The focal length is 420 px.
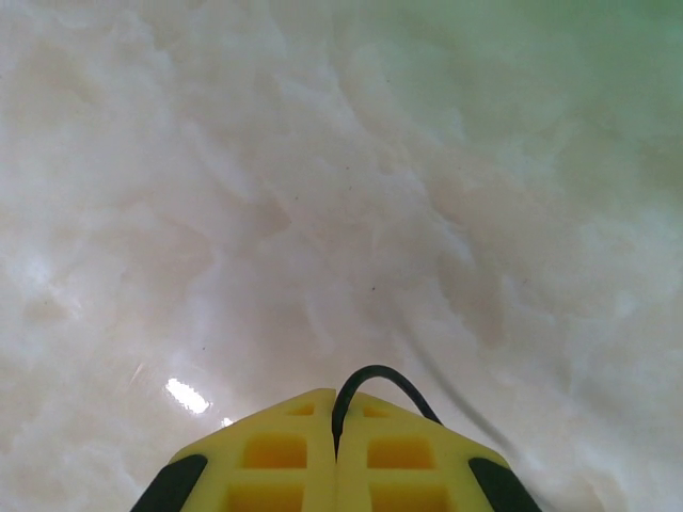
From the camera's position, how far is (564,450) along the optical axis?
11.9cm

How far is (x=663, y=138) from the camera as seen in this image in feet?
0.379

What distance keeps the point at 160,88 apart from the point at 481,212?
10.4 cm

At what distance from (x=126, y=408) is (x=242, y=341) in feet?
0.141

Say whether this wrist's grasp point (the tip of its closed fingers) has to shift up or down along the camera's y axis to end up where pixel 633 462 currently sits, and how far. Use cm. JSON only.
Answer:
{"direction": "down", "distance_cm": 2.3}

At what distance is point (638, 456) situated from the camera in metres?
0.117

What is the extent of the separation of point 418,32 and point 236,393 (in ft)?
0.392

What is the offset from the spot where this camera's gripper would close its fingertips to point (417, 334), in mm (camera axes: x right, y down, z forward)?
(23, -13, 28)

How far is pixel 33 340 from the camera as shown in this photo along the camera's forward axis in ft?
0.433

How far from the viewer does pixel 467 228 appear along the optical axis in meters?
0.120

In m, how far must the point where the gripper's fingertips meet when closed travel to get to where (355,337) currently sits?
0.032

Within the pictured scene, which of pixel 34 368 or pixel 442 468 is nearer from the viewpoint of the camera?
pixel 442 468

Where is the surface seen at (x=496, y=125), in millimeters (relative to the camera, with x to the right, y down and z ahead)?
(46, -38, 119)

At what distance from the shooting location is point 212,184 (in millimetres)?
127

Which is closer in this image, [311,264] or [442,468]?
[442,468]

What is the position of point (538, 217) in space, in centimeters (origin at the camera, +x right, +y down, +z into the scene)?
(5.8, -1.2, 11.9)

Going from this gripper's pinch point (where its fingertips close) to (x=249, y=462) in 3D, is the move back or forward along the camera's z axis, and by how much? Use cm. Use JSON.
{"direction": "back", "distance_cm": 2.3}

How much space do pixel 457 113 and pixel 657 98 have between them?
55 millimetres

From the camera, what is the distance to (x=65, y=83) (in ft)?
0.428

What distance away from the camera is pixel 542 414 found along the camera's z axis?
11.9cm

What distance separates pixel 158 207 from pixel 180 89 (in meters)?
0.037

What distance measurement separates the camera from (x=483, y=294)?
12.0cm

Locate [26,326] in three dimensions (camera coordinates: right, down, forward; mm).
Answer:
(-98, 21, 132)

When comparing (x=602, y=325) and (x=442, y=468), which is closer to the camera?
(x=442, y=468)

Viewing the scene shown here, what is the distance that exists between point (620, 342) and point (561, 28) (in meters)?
0.090
